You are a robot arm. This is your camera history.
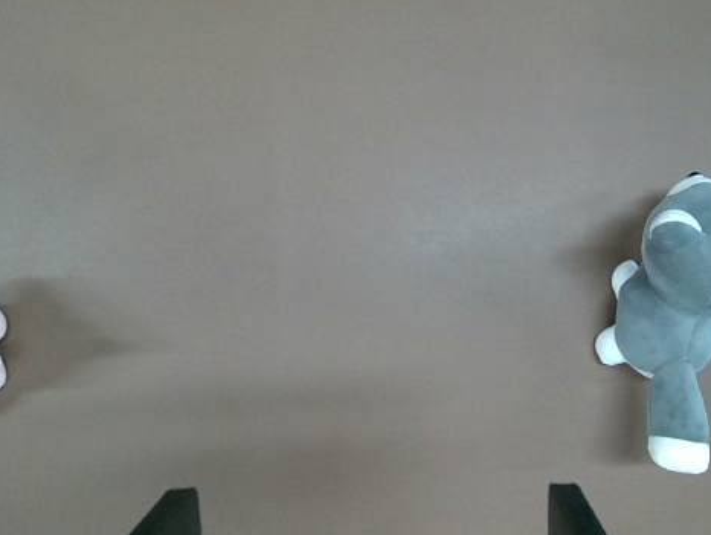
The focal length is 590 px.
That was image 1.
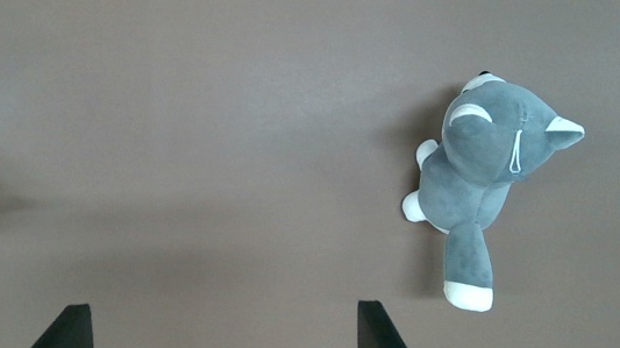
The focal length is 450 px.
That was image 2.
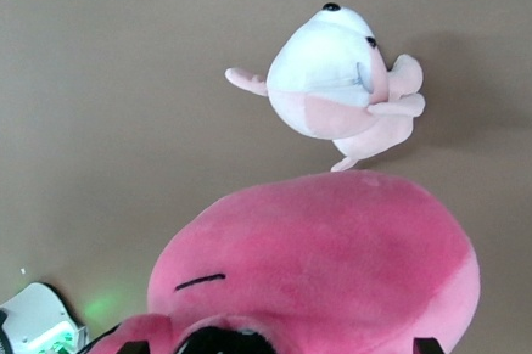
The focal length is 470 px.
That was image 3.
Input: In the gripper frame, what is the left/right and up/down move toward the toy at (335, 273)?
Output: 2.0 cm right and 1.6 cm up
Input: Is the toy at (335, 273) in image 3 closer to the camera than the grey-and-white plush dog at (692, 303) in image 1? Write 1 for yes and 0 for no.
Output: 1
